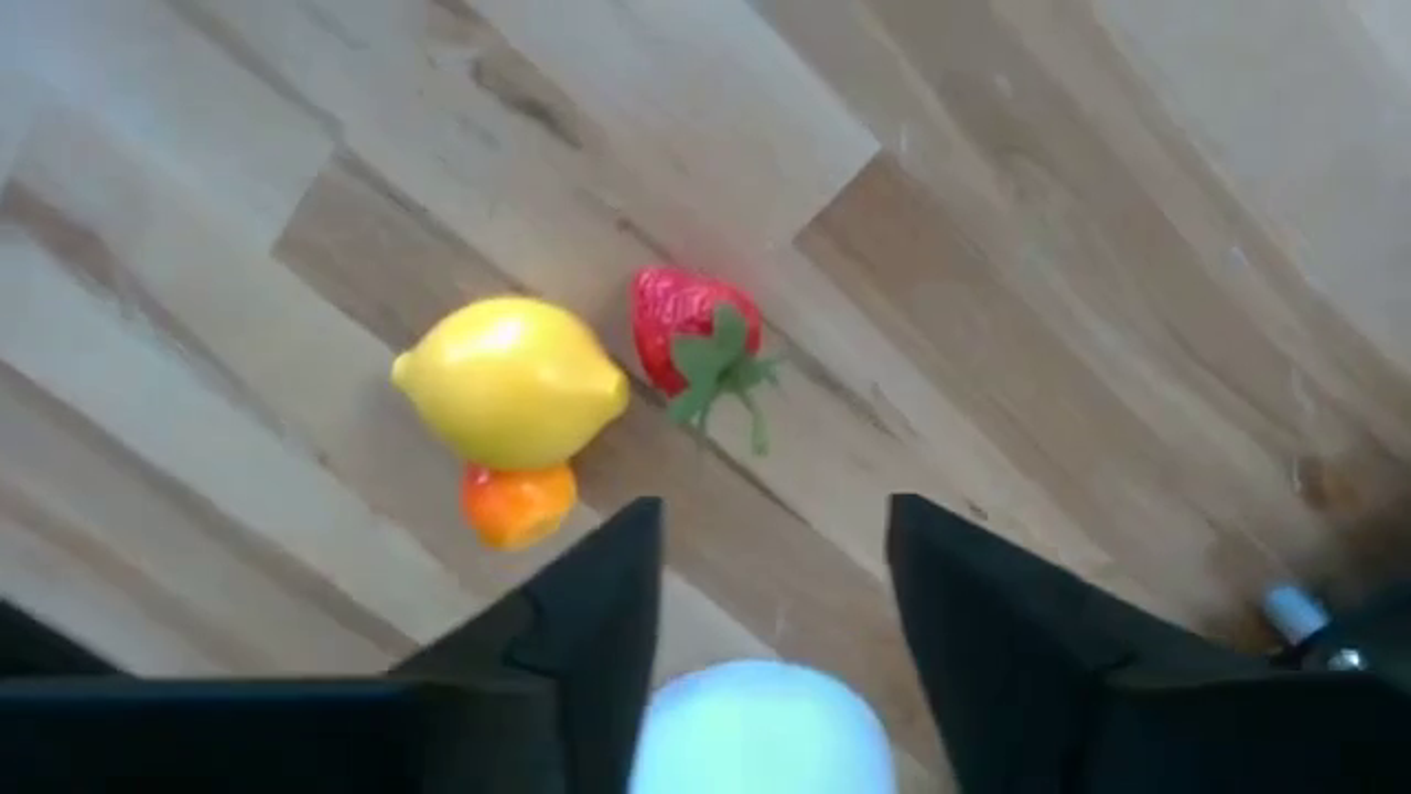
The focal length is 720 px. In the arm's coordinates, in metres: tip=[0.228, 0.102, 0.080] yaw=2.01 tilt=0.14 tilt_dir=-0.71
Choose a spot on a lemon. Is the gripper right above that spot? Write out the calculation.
Lemon: pixel (512, 380)
Spot straight below the gripper: (807, 331)
Offset right in the image: about -0.067 m
Offset up in the image: about -0.003 m
Image right, in the arm's axes = (cos(yaw), sin(yaw)) = (cos(2.01), sin(2.01)) = (-0.425, 0.905)
Image up, in the arm's axes = (-sin(yaw), cos(yaw)) = (-0.905, -0.425)
Move = offset right * image right + offset up * image up = -0.067 * (-0.425, 0.905) + (-0.003) * (-0.905, -0.425) = (0.031, -0.059) m
Target = tip + move = (0.228, 0.102) + (0.031, -0.059) = (0.259, 0.043) m
Length of the move = sqrt(0.031^2 + (-0.059)^2) = 0.067 m
Lined up (within 0.02 m)? 0.067 >= 0.02, so no
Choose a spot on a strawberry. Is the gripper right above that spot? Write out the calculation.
Strawberry: pixel (695, 331)
Spot straight below the gripper: (807, 331)
Offset right in the image: about -0.026 m
Offset up in the image: about 0.009 m
Image right, in the arm's axes = (cos(yaw), sin(yaw)) = (cos(2.01), sin(2.01)) = (-0.425, 0.905)
Image up, in the arm's axes = (-sin(yaw), cos(yaw)) = (-0.905, -0.425)
Move = offset right * image right + offset up * image up = -0.026 * (-0.425, 0.905) + 0.009 * (-0.905, -0.425) = (0.003, -0.027) m
Target = tip + move = (0.228, 0.102) + (0.003, -0.027) = (0.231, 0.075) m
Length of the move = sqrt(0.003^2 + (-0.027)^2) = 0.027 m
Lined up (within 0.02 m)? 0.027 >= 0.02, so no
